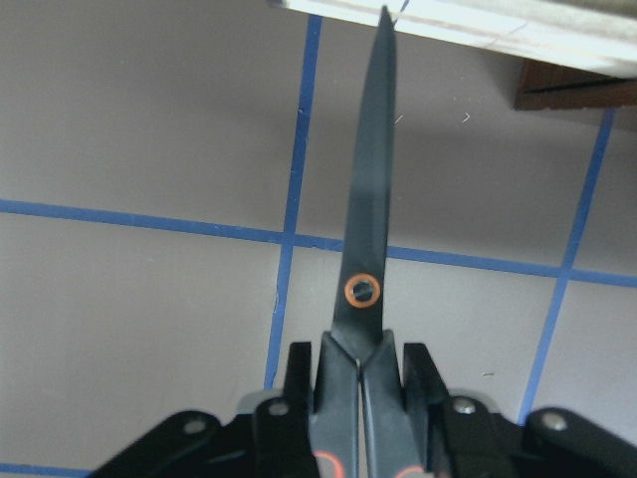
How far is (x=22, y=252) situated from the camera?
14.44 inches

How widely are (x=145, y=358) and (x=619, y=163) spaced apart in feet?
1.404

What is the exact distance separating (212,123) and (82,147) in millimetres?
101

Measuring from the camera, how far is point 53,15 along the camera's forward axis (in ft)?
1.078

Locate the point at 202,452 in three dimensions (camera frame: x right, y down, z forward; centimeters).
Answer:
(-2.6, 4.7, 10.1)

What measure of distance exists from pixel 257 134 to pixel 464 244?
191 millimetres

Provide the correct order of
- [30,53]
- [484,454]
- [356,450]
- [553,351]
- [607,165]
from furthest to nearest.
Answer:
[553,351] → [607,165] → [30,53] → [356,450] → [484,454]

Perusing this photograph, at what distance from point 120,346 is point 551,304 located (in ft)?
1.223

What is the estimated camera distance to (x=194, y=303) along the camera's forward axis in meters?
0.384

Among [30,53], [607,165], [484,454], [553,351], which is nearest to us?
[484,454]

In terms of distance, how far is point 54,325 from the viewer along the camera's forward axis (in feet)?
1.254

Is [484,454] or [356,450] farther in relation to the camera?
[356,450]

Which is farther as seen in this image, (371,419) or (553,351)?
(553,351)

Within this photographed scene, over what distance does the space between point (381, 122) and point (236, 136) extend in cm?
22.8

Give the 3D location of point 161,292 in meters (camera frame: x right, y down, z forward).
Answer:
(-0.133, 0.045, 0.380)

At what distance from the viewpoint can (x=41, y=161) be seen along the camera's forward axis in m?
0.351

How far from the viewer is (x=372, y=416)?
139 millimetres

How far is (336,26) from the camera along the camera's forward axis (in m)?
0.342

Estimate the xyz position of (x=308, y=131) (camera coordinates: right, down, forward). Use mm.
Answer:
(-11, -82, 357)

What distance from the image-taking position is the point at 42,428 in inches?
15.91

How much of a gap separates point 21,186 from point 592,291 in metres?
0.479

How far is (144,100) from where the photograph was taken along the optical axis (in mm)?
345

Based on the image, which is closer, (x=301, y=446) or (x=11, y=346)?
(x=301, y=446)
